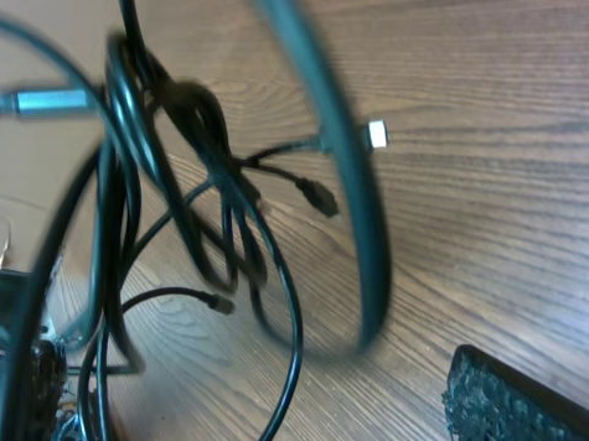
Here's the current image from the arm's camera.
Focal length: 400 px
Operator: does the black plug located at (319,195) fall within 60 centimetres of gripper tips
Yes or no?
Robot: yes
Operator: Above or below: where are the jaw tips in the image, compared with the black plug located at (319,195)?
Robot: below
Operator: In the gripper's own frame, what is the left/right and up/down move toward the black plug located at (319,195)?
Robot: 5.0 centimetres to the right, 6.5 centimetres down
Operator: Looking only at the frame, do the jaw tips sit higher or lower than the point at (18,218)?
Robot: lower
